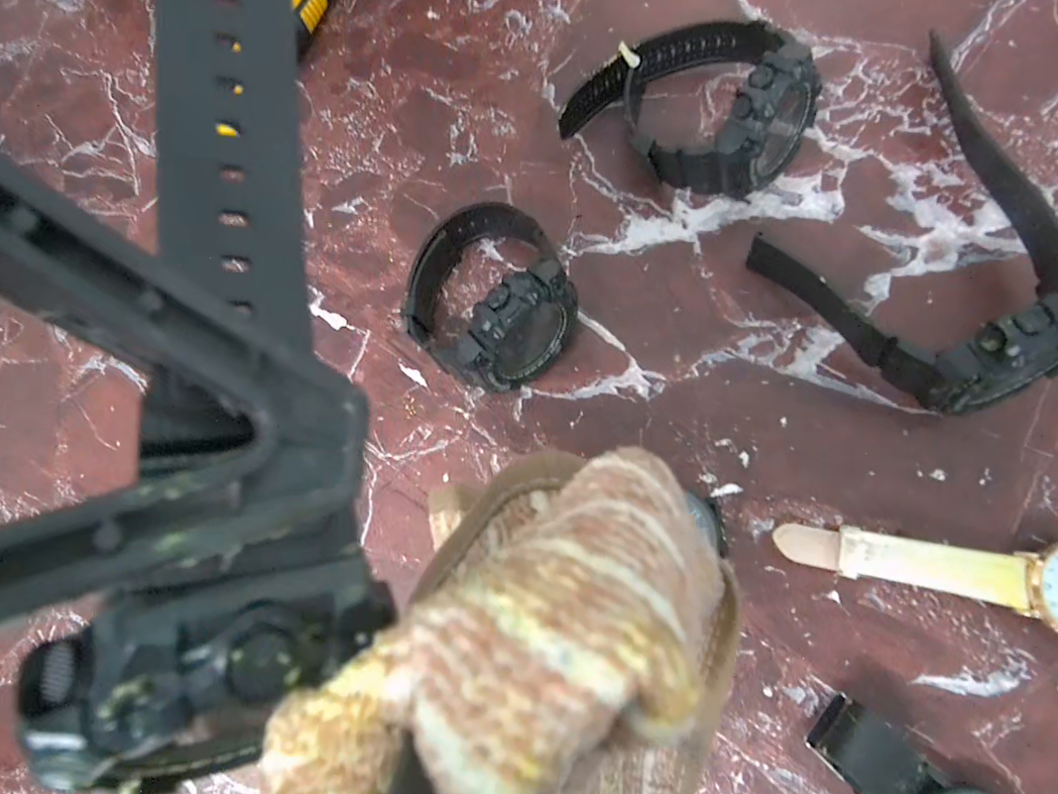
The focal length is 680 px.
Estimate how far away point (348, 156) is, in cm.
36.2
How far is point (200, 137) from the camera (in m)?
0.10
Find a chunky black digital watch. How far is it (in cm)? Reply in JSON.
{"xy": [1033, 342], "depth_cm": 22.2}
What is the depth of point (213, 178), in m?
0.10
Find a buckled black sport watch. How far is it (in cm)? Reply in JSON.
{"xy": [777, 99], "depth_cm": 26.5}
